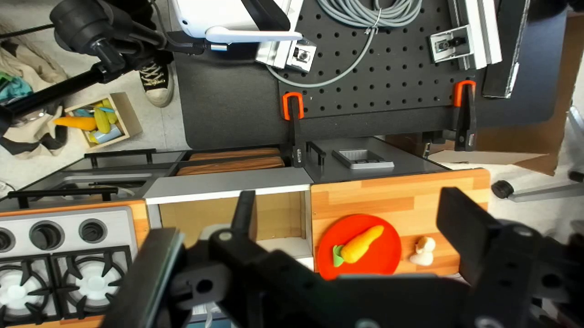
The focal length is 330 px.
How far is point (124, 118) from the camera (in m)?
1.055
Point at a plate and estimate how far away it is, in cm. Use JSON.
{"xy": [388, 259], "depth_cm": 75.4}
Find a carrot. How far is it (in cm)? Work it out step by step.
Pixel: (363, 244)
Edge pixels: (343, 261), (379, 225)
Size in pixels = √((379 - 343)² + (261 - 225)²) = 51 px
Actual size ≈ 11.1 cm
Distance = focal length · actual size / size in pixels = 330 · 11.1 / 51 = 71.8 cm
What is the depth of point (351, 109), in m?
0.606
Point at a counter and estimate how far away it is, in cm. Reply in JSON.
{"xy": [410, 195], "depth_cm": 73.9}
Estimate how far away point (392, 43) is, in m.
0.584
